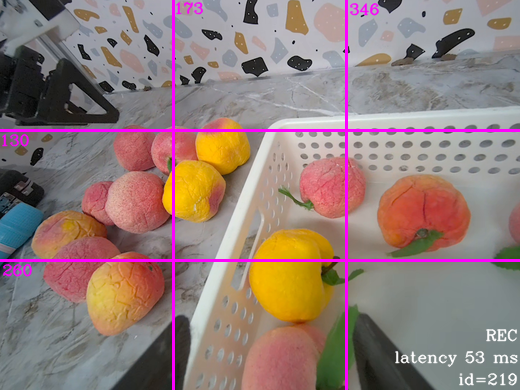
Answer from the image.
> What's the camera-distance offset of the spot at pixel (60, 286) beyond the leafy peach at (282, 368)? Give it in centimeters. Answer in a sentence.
From the camera, the spot at pixel (60, 286) is more distant than the leafy peach at (282, 368) by 11.9 cm.
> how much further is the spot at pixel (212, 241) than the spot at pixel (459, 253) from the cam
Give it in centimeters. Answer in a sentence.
In this image, the spot at pixel (212, 241) is behind the spot at pixel (459, 253) by roughly 9.5 cm.
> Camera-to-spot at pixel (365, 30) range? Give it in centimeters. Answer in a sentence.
Looking through the camera, the spot at pixel (365, 30) is about 39.3 cm away.
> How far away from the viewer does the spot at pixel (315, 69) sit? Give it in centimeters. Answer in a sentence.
Relative to the camera, the spot at pixel (315, 69) sits at a depth of 47.3 cm.
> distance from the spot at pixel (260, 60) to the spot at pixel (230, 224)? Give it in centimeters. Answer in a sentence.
The segment joining the spot at pixel (260, 60) and the spot at pixel (230, 224) has a length of 41.7 cm.
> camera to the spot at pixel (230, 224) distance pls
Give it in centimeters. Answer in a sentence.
From the look of it, the spot at pixel (230, 224) is 20.0 cm from the camera.
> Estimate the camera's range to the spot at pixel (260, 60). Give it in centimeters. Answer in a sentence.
From the viewpoint of this photo, the spot at pixel (260, 60) is 50.5 cm away.
